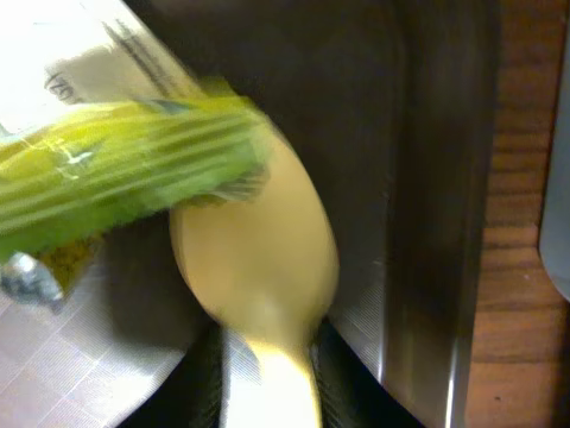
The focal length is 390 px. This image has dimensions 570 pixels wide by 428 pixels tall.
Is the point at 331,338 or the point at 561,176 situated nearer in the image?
the point at 331,338

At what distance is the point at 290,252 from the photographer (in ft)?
0.278

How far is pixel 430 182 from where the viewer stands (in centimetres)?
9.6

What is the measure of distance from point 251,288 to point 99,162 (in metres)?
0.041

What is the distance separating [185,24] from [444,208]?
2.92 inches

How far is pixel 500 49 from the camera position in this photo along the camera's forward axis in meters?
0.094

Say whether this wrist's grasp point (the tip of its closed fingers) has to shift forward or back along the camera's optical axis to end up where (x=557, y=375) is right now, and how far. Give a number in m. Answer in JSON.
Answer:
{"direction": "forward", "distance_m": 0.021}

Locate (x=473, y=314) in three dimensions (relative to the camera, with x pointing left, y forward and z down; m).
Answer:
(-0.050, 0.106, 0.027)

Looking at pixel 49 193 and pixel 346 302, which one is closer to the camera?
pixel 49 193

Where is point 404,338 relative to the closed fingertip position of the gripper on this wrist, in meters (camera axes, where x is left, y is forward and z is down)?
(-0.037, 0.008, -0.002)

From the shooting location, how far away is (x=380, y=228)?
0.096 m

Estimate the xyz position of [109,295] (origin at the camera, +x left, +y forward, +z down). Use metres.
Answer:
(0.041, 0.089, 0.019)

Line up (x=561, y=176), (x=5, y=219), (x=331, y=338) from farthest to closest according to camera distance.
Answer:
(x=561, y=176) > (x=331, y=338) > (x=5, y=219)

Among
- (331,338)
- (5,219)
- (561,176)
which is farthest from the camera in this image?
(561,176)

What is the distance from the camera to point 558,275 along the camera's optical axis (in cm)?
10.3

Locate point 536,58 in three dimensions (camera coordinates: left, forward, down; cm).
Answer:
(-6.0, 9.5, -3.7)

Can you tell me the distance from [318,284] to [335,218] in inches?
0.67

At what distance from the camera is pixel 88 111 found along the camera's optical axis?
0.072 meters

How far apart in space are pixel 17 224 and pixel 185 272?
0.034 m

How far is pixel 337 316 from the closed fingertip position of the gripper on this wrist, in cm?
2.2

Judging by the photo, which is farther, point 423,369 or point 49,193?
point 423,369

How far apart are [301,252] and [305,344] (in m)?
0.020

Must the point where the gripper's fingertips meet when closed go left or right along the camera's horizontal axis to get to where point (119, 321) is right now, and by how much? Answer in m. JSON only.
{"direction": "left", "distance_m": 0.034}

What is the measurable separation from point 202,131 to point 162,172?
0.036ft

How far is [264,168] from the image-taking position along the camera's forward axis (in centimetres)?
8.0

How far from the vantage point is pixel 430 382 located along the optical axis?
0.348ft

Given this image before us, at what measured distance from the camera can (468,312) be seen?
0.105 m
